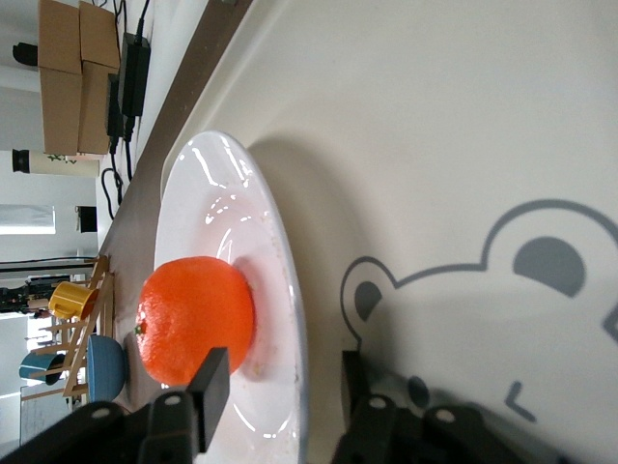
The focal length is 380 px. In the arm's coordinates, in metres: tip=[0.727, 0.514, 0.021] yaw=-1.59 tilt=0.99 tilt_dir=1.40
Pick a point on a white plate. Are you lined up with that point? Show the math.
White plate: pixel (209, 207)
Spot straight below the gripper: (320, 361)
Gap right in the picture ≈ -0.102 m
Gap up in the picture ≈ 0.079 m
Picture right, in the arm's axes = (cos(yaw), sin(yaw)) = (cos(-1.59), sin(-1.59)) = (-0.019, -1.000)
Picture up, in the arm's axes = (-sin(yaw), cos(yaw)) = (1.000, -0.019)
Move = gap right * picture right + gap up * picture up = -0.102 * (-0.019, -1.000) + 0.079 * (1.000, -0.019) = (0.081, 0.100) m
Goal = tip + move = (0.727, 0.514) + (0.081, 0.100) = (0.808, 0.614) m
Length of the move = sqrt(0.081^2 + 0.100^2) = 0.129 m
Lined up (within 0.02 m)? 0.129 >= 0.02, so no
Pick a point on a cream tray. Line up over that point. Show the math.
Cream tray: pixel (435, 146)
Spot straight below the gripper: (320, 361)
Gap right in the picture ≈ 0.065 m
Gap up in the picture ≈ 0.086 m
Picture right, in the arm's axes = (cos(yaw), sin(yaw)) = (cos(-1.59), sin(-1.59)) = (-0.019, -1.000)
Picture up, in the arm's axes = (-sin(yaw), cos(yaw)) = (1.000, -0.019)
Move = gap right * picture right + gap up * picture up = 0.065 * (-0.019, -1.000) + 0.086 * (1.000, -0.019) = (0.085, -0.067) m
Goal = tip + move = (0.727, 0.514) + (0.085, -0.067) = (0.812, 0.447) m
Length of the move = sqrt(0.085^2 + (-0.067)^2) = 0.108 m
Lined up before the move (within 0.02 m)? 0.108 >= 0.02, so no
